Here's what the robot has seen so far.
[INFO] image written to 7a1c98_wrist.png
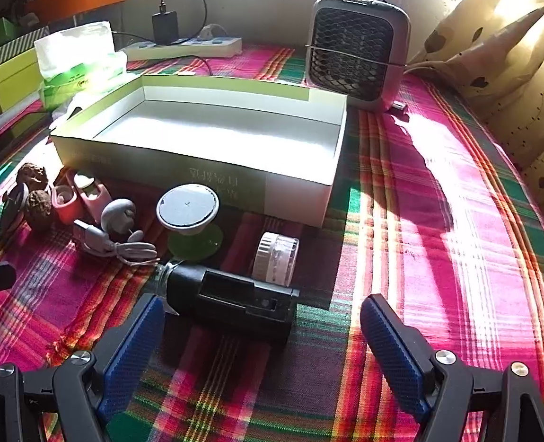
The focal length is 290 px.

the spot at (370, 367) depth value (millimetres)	123
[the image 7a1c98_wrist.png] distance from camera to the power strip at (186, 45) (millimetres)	450
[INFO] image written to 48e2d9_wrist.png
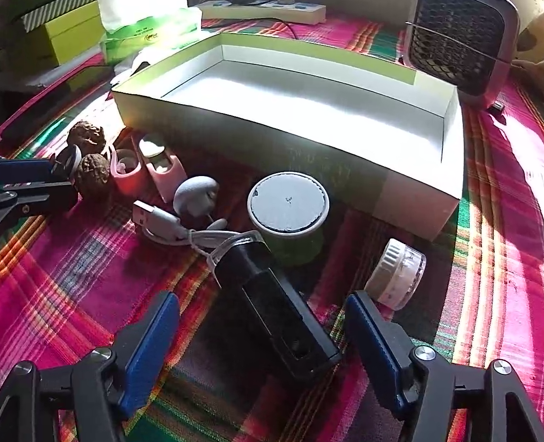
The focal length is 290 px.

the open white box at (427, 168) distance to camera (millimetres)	174
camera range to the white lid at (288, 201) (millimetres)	120
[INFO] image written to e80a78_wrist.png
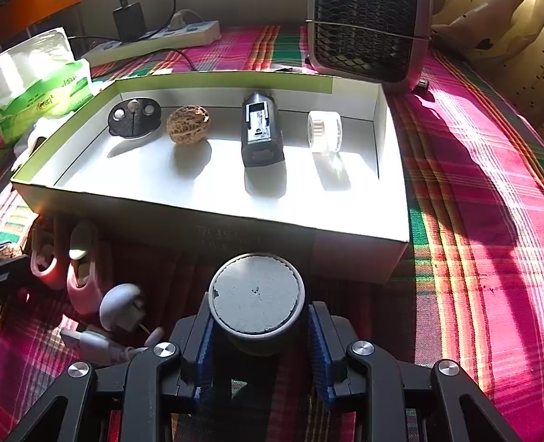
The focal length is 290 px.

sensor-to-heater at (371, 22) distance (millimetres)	202
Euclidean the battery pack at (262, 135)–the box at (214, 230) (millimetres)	78
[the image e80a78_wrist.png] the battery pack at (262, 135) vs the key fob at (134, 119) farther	key fob
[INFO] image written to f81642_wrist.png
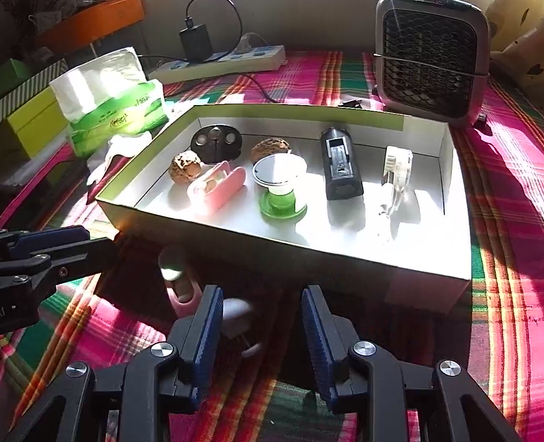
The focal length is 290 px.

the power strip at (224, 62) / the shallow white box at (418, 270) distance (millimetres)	443
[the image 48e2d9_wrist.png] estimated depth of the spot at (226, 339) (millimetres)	115
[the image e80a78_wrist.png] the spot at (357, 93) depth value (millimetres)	201
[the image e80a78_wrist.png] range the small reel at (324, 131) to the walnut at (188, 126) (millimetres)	90
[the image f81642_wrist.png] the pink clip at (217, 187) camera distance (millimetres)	204
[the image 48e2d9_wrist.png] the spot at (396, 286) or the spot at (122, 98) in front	spot at (396, 286)
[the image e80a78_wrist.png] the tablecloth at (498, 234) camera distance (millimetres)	145
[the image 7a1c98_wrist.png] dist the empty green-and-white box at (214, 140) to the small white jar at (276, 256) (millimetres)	150
